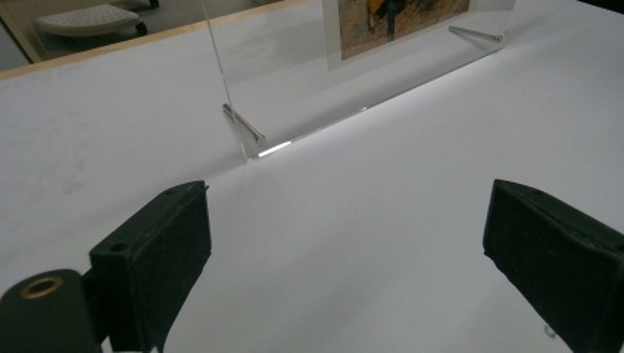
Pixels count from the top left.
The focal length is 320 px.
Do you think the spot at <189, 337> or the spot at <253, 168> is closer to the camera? The spot at <189, 337>
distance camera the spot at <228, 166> 239mm
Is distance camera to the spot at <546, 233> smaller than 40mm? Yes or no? No
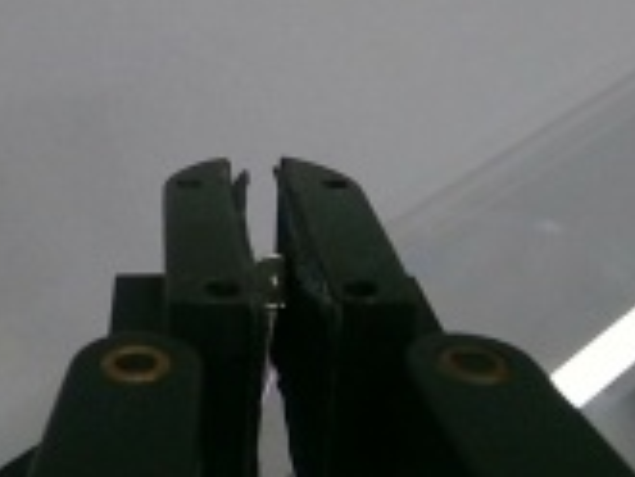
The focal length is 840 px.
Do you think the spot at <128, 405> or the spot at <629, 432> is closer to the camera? The spot at <128, 405>
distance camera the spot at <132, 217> 152mm
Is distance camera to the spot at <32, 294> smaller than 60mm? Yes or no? No
